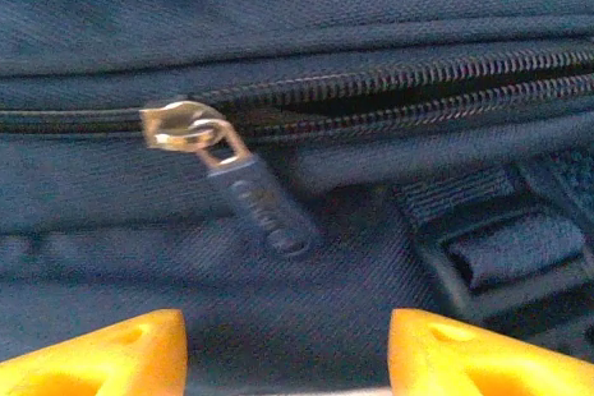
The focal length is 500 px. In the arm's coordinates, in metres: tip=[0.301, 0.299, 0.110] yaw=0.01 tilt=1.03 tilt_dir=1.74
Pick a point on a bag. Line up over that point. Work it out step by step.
Bag: pixel (496, 190)
Where the gripper would land: (311, 353)
Gap right in the picture ≈ 0.045 m
Gap up in the picture ≈ 0.033 m
Picture right, in the arm's axes = (cos(yaw), sin(yaw)) = (cos(0.01), sin(0.01)) = (1.000, 0.010)
Picture up, in the arm's axes = (-sin(yaw), cos(yaw)) = (-0.010, 1.000)
Move = gap right × picture right + gap up × picture up = 0.045 × (1.000, 0.010) + 0.033 × (-0.010, 1.000) = (0.045, 0.033) m
Target = tip + move = (0.301, 0.299) + (0.045, 0.033) = (0.346, 0.332) m
Length of the move = √(0.045² + 0.033²) = 0.056 m
Lined up before moving (within 0.02 m)? 0.056 ≥ 0.02, so no
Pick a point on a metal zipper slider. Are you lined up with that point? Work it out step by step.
Metal zipper slider: pixel (180, 127)
Where the gripper would land: (311, 353)
Gap right in the picture ≈ -0.012 m
Gap up in the picture ≈ 0.030 m
Picture right, in the arm's axes = (cos(yaw), sin(yaw)) = (cos(0.01), sin(0.01)) = (1.000, 0.010)
Picture up, in the arm's axes = (-sin(yaw), cos(yaw)) = (-0.010, 1.000)
Move = gap right × picture right + gap up × picture up = -0.012 × (1.000, 0.010) + 0.030 × (-0.010, 1.000) = (-0.012, 0.030) m
Target = tip + move = (0.301, 0.299) + (-0.012, 0.030) = (0.289, 0.329) m
Length of the move = √((-0.012)² + 0.030²) = 0.032 m
Lined up (within 0.02 m)? 0.032 ≥ 0.02, so no
